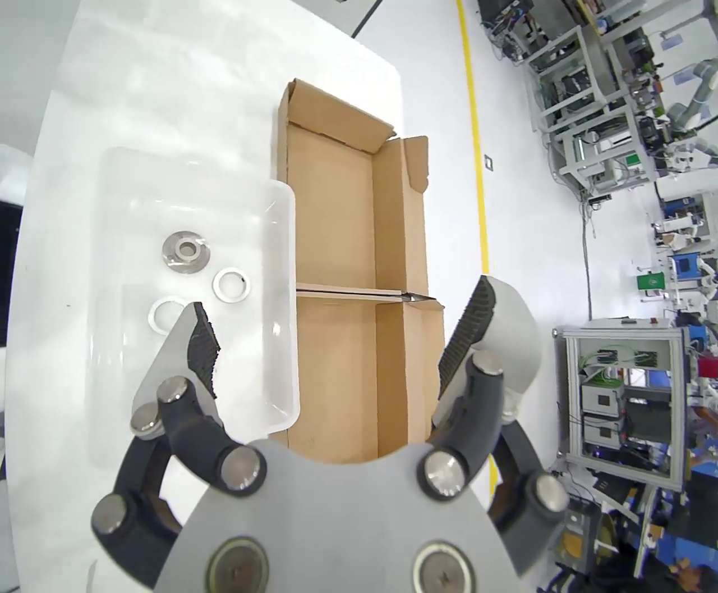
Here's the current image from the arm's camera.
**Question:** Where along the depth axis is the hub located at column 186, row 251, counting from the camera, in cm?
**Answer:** about 35.2 centimetres

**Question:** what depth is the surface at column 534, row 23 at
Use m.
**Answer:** about 2.913 metres

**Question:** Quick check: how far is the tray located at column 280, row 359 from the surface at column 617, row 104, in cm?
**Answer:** about 444.4 centimetres

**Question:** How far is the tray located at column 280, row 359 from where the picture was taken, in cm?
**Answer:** about 35.8 centimetres

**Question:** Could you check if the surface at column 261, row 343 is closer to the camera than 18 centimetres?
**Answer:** no

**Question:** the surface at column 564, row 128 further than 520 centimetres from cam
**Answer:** no

